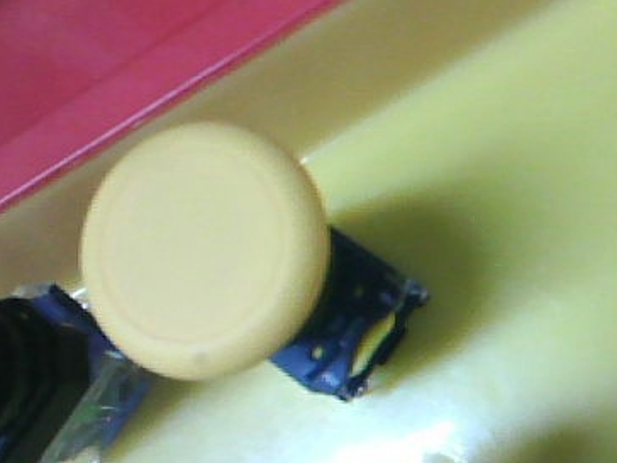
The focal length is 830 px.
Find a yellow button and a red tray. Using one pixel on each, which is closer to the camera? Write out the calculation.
Yellow button: pixel (205, 233), depth ≈ 12.1 cm
Red tray: pixel (48, 60), depth ≈ 22.2 cm
Compare the depths: 12.1 < 22.2
Closer: yellow button
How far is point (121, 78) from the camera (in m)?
0.182
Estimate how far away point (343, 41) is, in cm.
18.2
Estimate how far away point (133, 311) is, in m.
0.122
